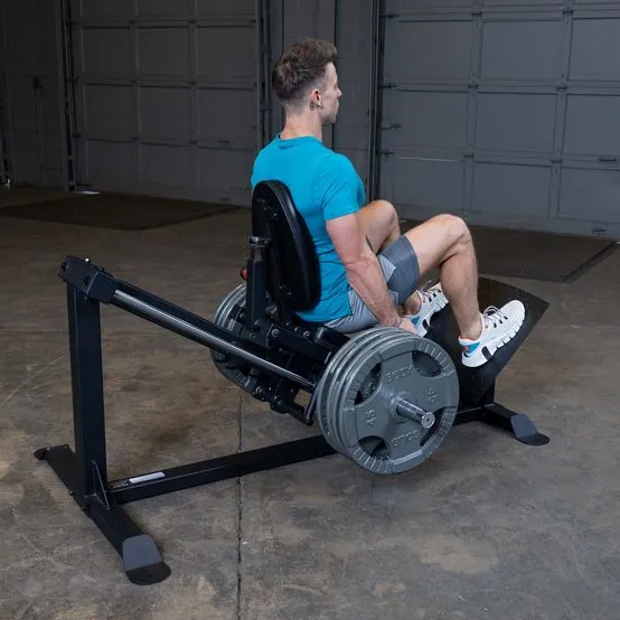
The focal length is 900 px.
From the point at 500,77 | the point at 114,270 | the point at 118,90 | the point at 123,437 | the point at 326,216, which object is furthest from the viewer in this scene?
the point at 118,90

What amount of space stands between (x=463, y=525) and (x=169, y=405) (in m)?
1.32

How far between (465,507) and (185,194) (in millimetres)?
6332

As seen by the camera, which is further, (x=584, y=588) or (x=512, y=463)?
(x=512, y=463)

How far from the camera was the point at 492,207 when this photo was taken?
7.13 meters

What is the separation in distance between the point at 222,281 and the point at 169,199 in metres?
3.39

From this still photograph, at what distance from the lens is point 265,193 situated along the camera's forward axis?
2536 mm

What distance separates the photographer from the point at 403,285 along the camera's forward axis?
279cm

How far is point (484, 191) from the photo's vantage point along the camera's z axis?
713 cm

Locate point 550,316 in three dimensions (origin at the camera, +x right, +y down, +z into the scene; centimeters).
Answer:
(123, 3, 462)

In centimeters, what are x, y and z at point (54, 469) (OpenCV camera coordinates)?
(-80, 50, 281)

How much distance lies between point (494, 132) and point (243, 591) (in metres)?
5.47

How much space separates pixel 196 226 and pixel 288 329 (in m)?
4.66

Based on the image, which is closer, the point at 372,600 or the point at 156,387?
the point at 372,600

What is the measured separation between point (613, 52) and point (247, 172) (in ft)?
10.8

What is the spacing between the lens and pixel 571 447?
305 cm

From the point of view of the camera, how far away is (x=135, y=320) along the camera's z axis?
4.45 meters

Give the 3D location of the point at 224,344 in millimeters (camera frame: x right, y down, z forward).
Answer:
(-238, 95, 2503)

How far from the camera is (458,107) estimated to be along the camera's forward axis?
7.10 m

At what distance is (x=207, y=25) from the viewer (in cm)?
804

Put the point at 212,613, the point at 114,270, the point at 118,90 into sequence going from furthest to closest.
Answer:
the point at 118,90 → the point at 114,270 → the point at 212,613

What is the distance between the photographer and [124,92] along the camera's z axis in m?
8.63

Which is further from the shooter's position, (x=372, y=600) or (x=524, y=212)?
(x=524, y=212)
